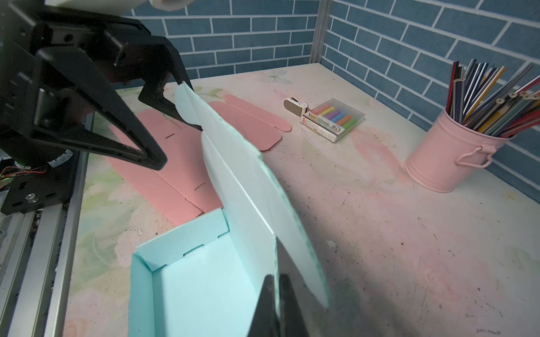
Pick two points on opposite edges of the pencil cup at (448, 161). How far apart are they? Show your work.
Physical size ~ 11.3 cm
Opposite edges: (428, 188), (472, 130)
Size in the image = sqrt((472 - 428)**2 + (188 - 130)**2) = 73 px
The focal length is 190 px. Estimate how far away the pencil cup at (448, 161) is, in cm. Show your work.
Depth = focal length * physical size / size in the image = 190 * 11.3 / 73 = 29.4 cm
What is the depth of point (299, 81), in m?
0.623
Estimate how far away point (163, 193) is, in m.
0.305
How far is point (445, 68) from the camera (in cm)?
44.9
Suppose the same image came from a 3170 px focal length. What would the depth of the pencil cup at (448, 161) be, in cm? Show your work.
Depth = focal length * physical size / size in the image = 3170 * 11.3 / 73 = 490.7 cm
